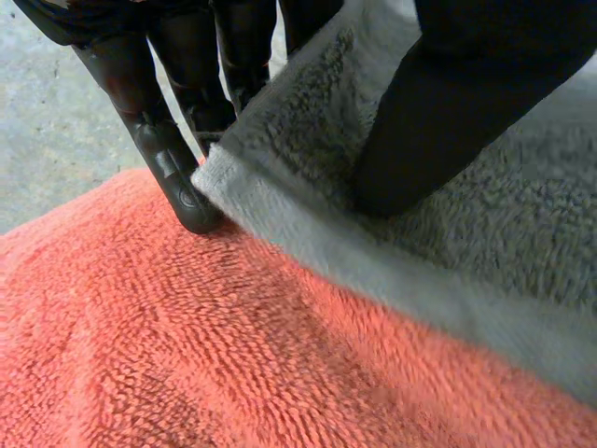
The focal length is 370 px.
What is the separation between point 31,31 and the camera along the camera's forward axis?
429mm

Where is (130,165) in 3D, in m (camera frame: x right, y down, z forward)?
(-0.234, -0.085, 0.505)

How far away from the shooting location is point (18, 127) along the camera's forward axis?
0.447 m

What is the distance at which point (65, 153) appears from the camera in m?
0.473

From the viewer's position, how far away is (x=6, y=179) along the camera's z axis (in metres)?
0.457

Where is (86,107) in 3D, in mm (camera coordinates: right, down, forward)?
(-275, -154, 468)

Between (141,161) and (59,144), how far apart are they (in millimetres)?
99

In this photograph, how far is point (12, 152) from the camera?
0.452 m

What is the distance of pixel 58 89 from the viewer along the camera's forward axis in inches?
17.80

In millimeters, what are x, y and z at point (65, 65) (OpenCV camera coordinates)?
(-289, -200, 449)

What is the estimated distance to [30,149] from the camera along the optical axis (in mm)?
457

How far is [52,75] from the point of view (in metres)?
0.446

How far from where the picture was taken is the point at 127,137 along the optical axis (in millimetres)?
494
